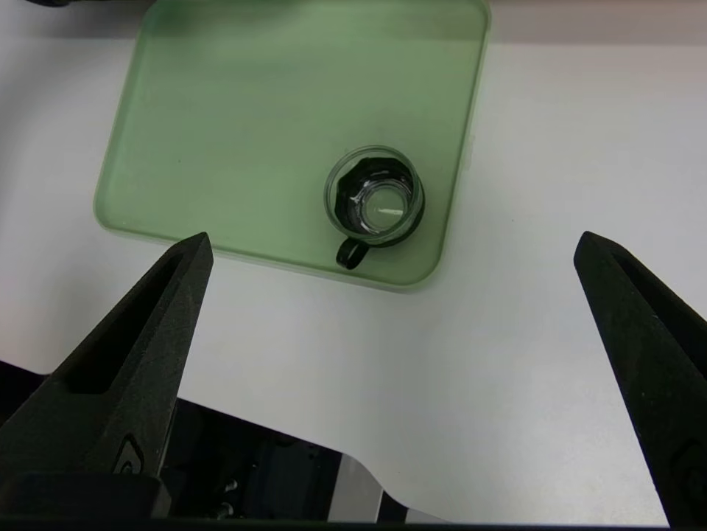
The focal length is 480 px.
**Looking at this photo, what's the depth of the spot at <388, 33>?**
Around 44 centimetres.

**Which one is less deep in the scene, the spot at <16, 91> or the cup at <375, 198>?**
The cup at <375, 198>.

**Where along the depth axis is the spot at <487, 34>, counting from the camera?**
Around 41 centimetres.

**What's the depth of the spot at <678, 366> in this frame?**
Around 7 centimetres.

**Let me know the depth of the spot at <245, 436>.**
Around 53 centimetres.

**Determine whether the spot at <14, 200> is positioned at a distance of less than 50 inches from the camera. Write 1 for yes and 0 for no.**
1

